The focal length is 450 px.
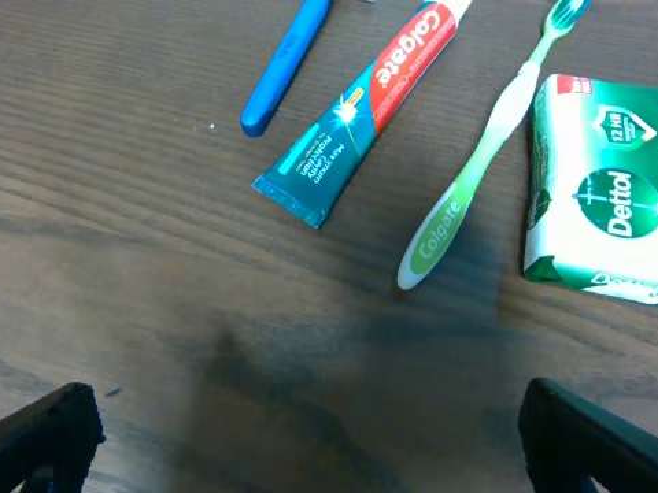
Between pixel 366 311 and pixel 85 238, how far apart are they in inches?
4.83

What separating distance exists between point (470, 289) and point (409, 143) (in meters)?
0.072

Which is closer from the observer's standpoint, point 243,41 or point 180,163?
point 180,163

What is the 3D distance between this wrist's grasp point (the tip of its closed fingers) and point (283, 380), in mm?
70

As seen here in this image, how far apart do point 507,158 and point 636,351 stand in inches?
3.57

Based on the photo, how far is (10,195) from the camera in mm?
192

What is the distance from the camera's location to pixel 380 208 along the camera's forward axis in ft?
0.629

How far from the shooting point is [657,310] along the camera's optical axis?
0.176m

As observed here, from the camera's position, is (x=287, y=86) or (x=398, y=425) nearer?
(x=398, y=425)

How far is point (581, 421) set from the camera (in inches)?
3.05

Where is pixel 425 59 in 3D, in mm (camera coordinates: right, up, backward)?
(44, 86, -208)

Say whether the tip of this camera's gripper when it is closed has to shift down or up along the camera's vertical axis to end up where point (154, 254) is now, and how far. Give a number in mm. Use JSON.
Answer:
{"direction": "up", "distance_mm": 31}

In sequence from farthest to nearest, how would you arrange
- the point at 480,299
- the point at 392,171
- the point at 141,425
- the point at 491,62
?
1. the point at 491,62
2. the point at 392,171
3. the point at 480,299
4. the point at 141,425

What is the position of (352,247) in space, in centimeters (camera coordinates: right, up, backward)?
(0.9, 0.0, -18.4)

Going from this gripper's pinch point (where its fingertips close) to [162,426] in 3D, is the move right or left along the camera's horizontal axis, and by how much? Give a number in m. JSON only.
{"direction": "left", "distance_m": 0.052}

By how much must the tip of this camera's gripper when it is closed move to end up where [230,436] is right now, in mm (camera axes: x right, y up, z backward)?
(-27, -33, -60)

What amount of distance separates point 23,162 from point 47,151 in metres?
0.012

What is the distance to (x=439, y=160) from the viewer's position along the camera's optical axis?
20.1 cm

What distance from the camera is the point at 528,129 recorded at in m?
0.209

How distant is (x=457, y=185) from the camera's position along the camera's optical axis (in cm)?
19.0

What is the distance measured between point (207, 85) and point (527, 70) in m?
0.154

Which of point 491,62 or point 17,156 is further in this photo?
point 491,62

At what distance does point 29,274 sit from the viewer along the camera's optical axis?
177 mm

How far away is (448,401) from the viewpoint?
0.161 m

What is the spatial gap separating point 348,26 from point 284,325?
0.161m

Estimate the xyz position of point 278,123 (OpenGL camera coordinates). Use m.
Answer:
(-0.024, 0.058, -0.209)

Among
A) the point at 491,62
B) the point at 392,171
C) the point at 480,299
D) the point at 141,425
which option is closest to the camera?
the point at 141,425
